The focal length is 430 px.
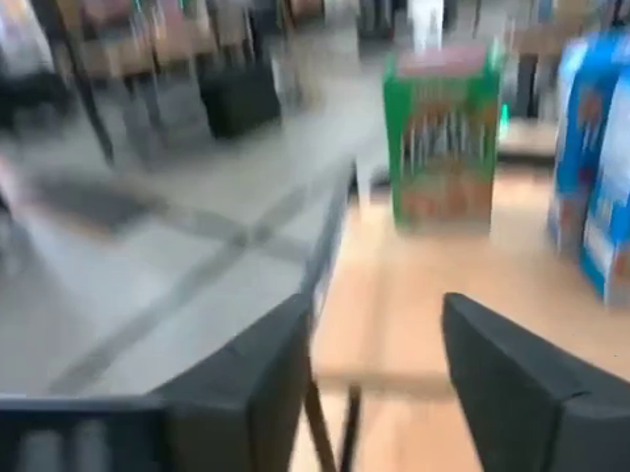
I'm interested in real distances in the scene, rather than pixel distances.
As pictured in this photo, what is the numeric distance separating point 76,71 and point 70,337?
2.449 metres

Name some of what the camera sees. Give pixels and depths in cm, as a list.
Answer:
- green box [442,138]: 28.5 cm

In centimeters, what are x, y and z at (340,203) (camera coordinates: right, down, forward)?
(2.2, -2.7, 35.3)

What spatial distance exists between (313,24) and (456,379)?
4.685 meters

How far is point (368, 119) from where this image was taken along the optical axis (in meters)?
3.599

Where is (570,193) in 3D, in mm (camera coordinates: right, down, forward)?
(160, -27, 255)

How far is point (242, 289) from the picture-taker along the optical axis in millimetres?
1911

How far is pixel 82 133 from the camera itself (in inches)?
174.12

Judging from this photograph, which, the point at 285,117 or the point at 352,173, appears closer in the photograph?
the point at 352,173

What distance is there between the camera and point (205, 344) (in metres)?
1.662

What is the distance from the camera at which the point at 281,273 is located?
1.956 metres

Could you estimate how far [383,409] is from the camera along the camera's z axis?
373mm

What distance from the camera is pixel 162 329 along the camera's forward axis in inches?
69.83

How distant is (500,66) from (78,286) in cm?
230.9

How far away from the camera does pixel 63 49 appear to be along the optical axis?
333.8 cm

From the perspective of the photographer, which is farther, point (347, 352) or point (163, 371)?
point (163, 371)

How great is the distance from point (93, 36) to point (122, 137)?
76.9cm

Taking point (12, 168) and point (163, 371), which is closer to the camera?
point (163, 371)
